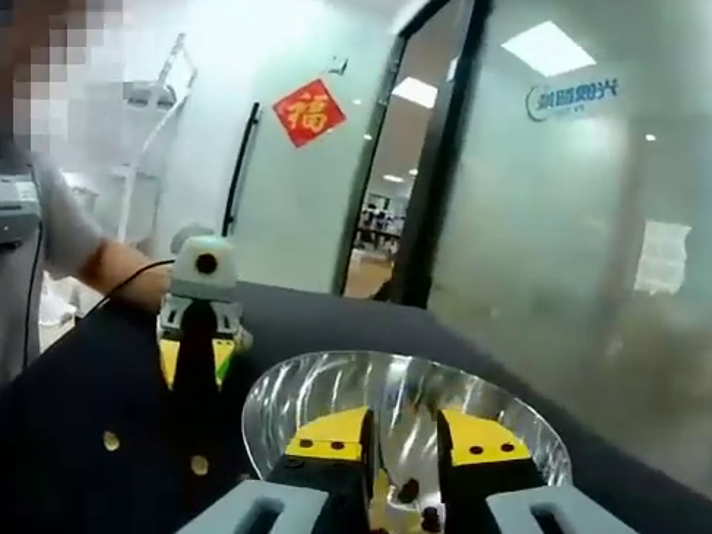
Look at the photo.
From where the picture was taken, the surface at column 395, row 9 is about 163 centimetres away.
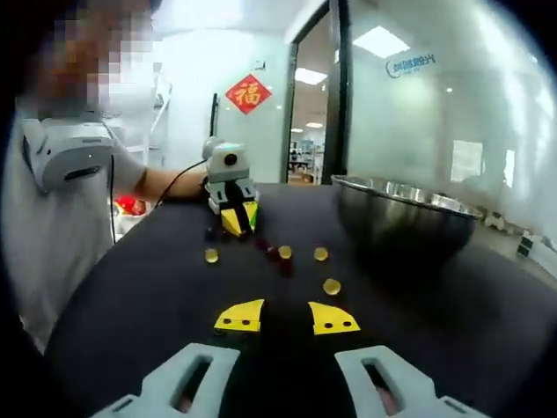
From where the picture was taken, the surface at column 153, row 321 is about 9 centimetres away.
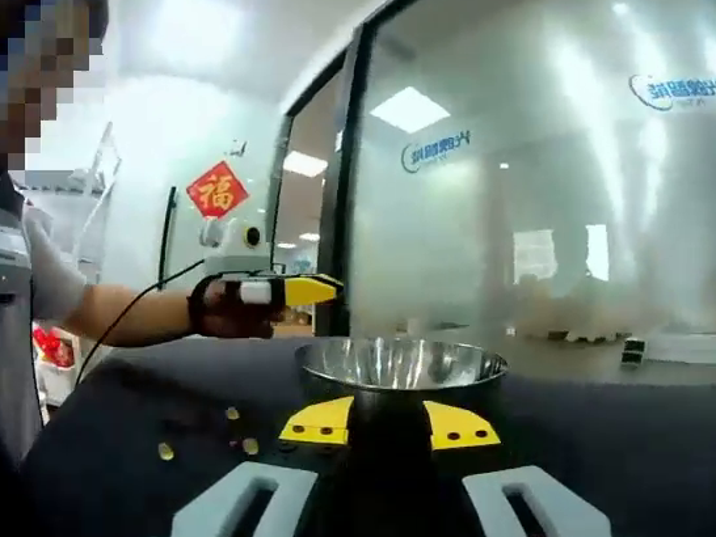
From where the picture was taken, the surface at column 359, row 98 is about 105 centimetres away.
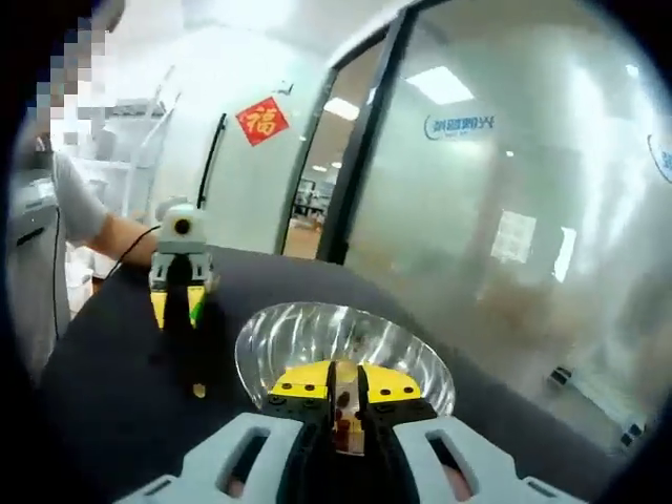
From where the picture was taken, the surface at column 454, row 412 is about 23 centimetres away.
